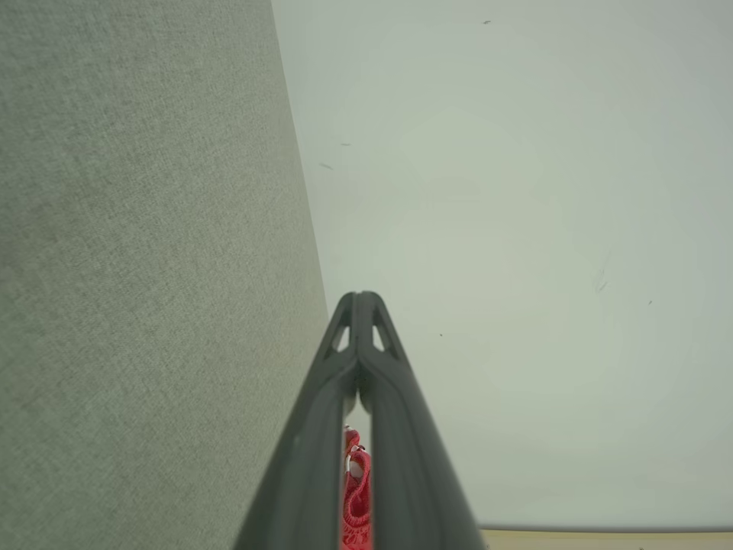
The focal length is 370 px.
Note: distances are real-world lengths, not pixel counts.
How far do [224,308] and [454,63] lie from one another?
1.471 feet

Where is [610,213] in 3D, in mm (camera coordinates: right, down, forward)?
(386, -97, 585)

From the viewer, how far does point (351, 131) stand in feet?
1.814

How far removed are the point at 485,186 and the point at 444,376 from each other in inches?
15.92

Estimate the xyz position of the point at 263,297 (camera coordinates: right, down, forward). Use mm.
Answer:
(-88, 20, 313)

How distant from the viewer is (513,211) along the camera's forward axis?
599 millimetres

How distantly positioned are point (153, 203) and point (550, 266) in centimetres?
62.1

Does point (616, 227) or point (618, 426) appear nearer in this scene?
point (616, 227)

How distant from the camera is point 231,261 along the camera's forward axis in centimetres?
26.2

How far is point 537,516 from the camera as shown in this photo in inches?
37.06

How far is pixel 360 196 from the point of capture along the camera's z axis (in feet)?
1.983

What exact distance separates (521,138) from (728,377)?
2.111 feet

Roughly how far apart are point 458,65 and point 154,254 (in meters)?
0.474

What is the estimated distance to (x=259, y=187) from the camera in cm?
31.9

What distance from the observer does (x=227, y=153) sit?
0.265 meters

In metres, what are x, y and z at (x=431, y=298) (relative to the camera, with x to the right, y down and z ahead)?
(0.124, 0.044, 0.692)

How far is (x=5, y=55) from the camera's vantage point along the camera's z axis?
11.6cm

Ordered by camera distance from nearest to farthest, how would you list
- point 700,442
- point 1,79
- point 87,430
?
point 1,79, point 87,430, point 700,442

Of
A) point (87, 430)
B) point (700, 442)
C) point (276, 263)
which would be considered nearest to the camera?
point (87, 430)

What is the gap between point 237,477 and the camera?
0.258 meters

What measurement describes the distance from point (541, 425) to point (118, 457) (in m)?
0.854

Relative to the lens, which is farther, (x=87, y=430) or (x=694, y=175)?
(x=694, y=175)

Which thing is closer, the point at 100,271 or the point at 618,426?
the point at 100,271
